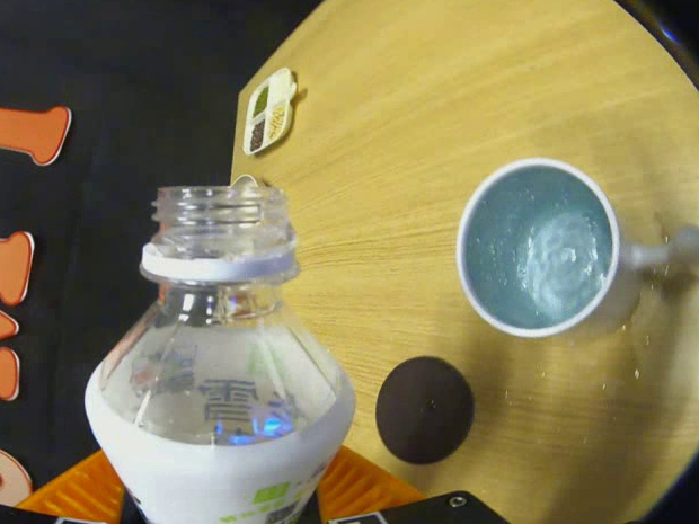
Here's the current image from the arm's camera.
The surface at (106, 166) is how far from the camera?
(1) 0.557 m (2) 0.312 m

1

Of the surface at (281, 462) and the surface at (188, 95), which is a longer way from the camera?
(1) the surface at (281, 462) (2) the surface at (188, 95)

2

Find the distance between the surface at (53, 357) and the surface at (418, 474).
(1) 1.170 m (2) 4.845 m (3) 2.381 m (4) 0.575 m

4

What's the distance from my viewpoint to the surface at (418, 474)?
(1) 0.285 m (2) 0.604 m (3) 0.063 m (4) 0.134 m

1

